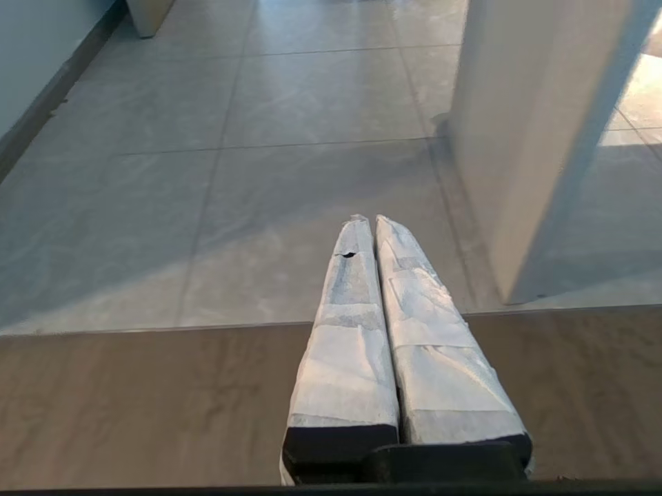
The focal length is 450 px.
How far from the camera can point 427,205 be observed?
112.8 cm

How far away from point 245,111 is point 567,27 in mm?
1060

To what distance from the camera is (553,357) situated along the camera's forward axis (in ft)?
2.75

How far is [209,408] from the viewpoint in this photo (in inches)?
31.30

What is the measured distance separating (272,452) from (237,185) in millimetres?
715

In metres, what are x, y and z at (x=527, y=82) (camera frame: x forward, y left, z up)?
(0.754, -0.329, 0.278)

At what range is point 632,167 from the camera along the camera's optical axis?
1.20 meters

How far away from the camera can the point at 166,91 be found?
1583 millimetres

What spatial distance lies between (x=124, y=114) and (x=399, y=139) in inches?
35.84

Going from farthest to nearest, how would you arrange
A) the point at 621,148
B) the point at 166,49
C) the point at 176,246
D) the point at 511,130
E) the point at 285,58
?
1. the point at 166,49
2. the point at 285,58
3. the point at 621,148
4. the point at 176,246
5. the point at 511,130

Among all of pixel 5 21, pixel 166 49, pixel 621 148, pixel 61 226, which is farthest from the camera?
pixel 166 49

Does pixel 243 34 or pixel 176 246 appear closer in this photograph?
pixel 176 246

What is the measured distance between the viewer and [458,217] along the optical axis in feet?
3.60

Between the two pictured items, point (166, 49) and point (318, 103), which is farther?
point (166, 49)

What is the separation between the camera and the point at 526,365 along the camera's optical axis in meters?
0.83

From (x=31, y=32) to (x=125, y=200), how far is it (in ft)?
2.48

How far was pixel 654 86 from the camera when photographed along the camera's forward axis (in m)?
1.48

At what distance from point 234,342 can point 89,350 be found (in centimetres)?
28.9

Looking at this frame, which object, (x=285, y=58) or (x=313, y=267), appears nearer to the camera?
(x=313, y=267)

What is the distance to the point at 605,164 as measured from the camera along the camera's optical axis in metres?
1.21

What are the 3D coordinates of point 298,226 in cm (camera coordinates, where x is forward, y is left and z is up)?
(109.5, 8.1, 4.9)

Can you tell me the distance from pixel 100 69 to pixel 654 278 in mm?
1912

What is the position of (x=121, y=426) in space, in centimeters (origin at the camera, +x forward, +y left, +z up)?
(78.1, 36.9, -31.6)
